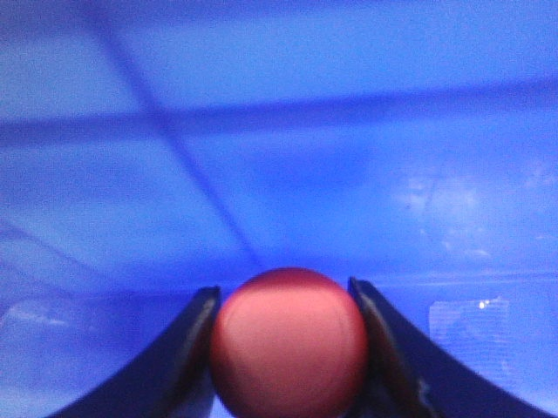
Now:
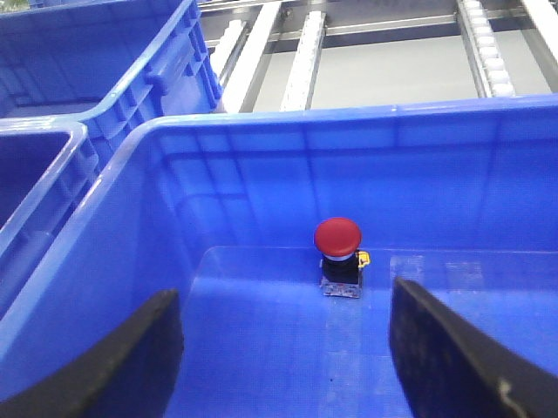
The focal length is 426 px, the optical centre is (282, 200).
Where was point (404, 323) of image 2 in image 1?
on the gripper
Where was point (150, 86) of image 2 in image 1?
out of view
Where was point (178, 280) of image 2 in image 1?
out of view
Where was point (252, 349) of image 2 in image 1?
out of view
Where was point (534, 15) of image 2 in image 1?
out of view
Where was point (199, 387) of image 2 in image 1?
out of view
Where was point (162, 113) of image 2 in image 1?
out of view
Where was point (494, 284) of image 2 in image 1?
out of view
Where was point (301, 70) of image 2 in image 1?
out of view
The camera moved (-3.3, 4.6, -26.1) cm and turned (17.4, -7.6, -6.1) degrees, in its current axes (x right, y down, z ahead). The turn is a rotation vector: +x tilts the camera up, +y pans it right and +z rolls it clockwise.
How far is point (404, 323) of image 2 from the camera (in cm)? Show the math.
Match in image 1: it moves with the camera, so can't triangulate
Estimated depth ≈ 10.4 cm
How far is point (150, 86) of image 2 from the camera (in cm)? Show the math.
Match in image 1: out of view, so can't triangulate
Estimated depth ≈ 45.7 cm
